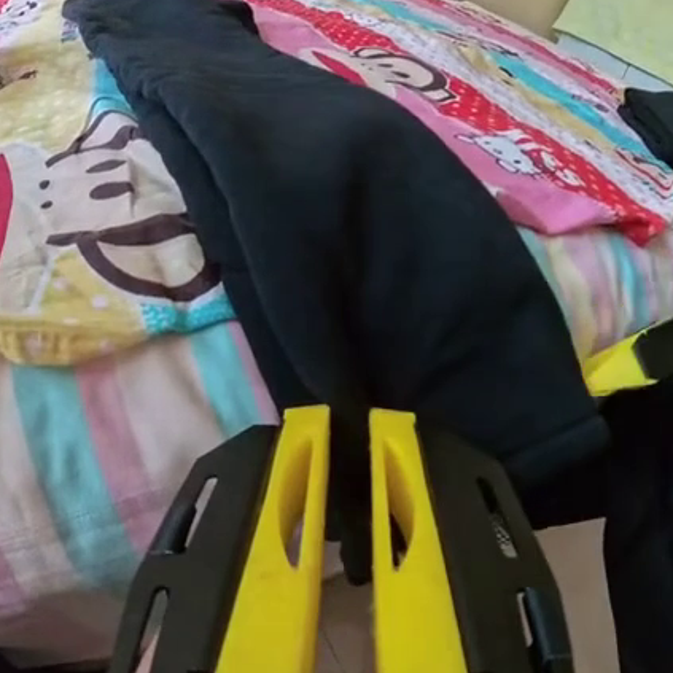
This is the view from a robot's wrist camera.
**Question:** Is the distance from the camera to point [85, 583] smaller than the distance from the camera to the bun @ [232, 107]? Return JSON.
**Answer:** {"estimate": null}

**Question:** Work out how far point [8, 178] is from the camera's viewpoint. (Unit: inches) Round it. Return JSON.
**Answer:** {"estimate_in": 10}

